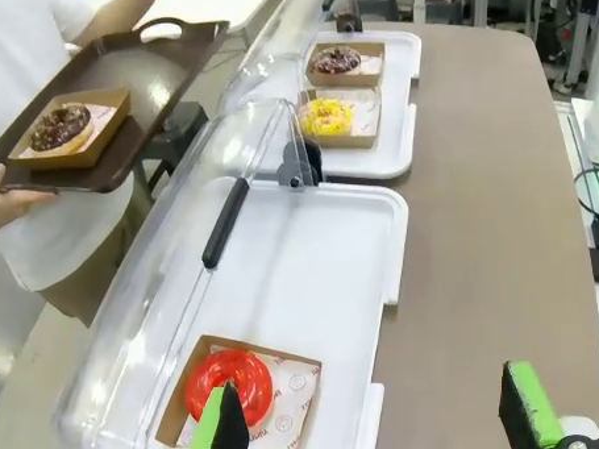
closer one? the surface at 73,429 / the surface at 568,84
surface at 73,429
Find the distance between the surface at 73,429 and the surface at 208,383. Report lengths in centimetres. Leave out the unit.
16.6
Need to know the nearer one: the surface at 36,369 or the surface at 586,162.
surface at 586,162
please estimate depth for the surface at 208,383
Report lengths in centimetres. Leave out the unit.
46.5
